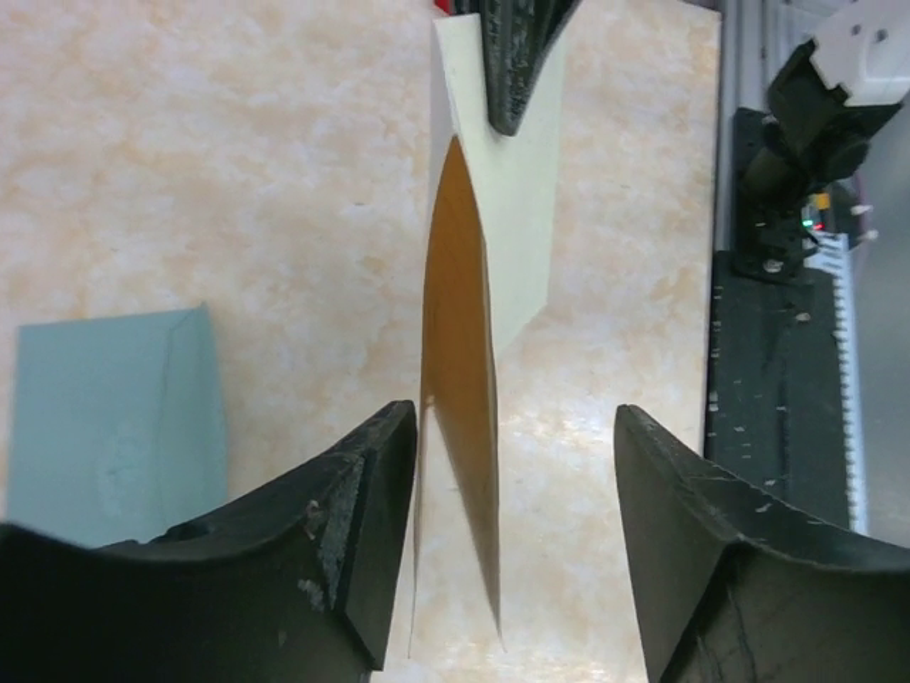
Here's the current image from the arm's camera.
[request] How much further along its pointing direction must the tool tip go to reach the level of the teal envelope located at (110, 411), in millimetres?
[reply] 140 mm
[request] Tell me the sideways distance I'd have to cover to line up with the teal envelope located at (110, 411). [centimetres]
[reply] 26.2 cm to the left
